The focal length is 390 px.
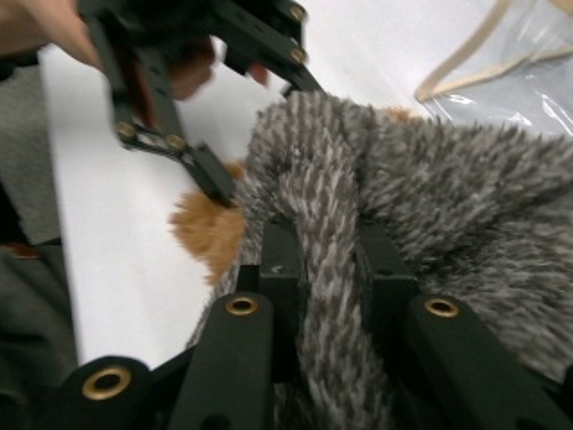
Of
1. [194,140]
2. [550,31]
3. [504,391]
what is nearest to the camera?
[504,391]

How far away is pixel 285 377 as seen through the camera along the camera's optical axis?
0.074 metres

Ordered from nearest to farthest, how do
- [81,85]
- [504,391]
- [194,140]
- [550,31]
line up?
[504,391], [194,140], [81,85], [550,31]

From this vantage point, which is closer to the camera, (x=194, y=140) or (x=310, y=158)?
(x=310, y=158)

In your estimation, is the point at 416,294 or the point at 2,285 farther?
the point at 2,285

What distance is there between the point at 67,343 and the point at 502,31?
48.7 cm

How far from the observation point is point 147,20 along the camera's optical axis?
0.171 m

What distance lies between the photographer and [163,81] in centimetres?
17.4

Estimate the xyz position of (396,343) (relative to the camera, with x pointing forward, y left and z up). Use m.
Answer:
(0.074, -0.021, -0.024)

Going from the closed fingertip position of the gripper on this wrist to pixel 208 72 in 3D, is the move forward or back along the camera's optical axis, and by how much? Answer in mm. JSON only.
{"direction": "forward", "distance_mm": 122}

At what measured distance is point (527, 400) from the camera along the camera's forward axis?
0.049m

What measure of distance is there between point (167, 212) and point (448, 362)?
0.240 meters

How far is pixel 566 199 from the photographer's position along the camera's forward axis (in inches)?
3.89

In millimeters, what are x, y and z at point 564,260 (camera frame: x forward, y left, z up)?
(93, -66, -11)

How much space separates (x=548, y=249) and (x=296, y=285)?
65mm

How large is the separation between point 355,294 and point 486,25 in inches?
9.87

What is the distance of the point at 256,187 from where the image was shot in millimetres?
98

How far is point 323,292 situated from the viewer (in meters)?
0.078

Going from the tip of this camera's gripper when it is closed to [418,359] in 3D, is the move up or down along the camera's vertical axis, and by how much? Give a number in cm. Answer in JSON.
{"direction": "down", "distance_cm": 1.7}

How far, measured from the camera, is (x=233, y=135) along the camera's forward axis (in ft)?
1.017

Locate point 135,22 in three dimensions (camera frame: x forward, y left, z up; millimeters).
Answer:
(169, 67, 85)

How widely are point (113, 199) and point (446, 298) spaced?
257mm

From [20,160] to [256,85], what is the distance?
1147 millimetres

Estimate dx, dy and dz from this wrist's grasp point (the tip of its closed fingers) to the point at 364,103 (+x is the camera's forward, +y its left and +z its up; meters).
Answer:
(0.217, -0.059, 0.101)

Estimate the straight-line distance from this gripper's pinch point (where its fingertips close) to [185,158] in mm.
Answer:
89

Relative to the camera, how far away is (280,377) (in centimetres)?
7.4

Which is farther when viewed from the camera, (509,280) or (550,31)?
(550,31)
